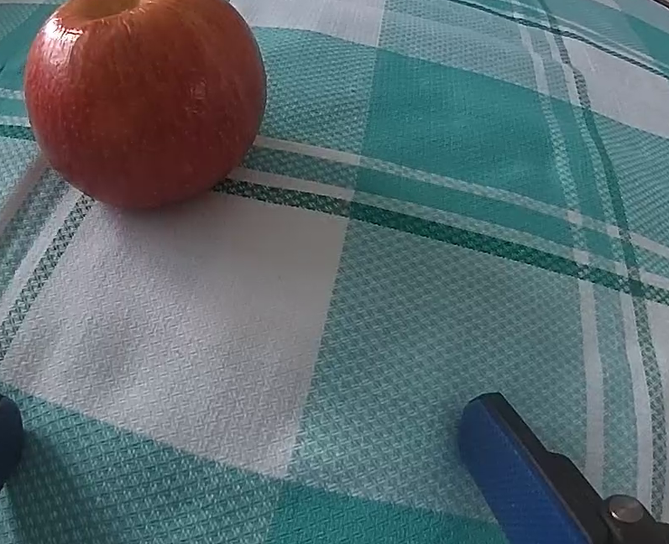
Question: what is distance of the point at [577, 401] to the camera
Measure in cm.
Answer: 12.4 cm

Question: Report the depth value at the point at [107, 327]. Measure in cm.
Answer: 11.5 cm

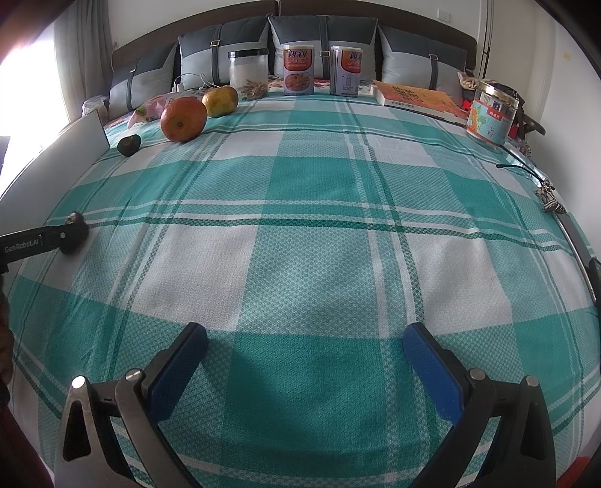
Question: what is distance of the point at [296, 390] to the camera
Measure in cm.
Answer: 9.2 cm

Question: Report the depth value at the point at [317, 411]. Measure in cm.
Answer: 8.6 cm

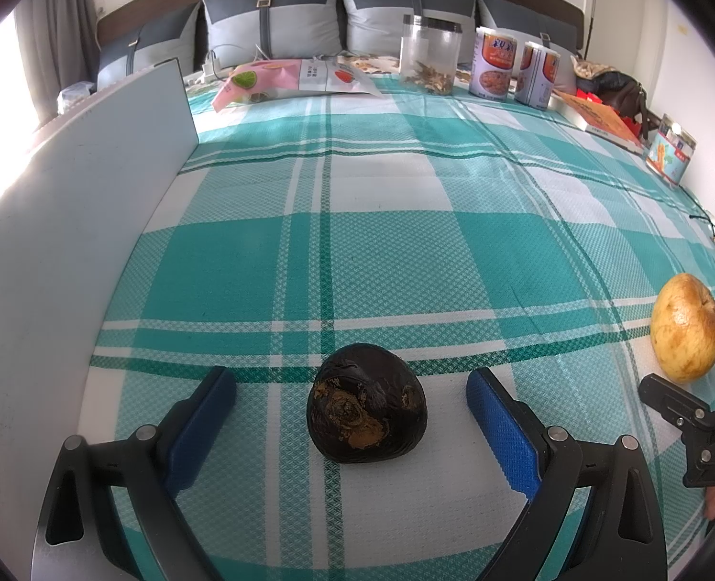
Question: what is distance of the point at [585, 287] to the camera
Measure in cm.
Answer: 14.0 cm

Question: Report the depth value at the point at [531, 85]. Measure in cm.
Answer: 33.3 cm

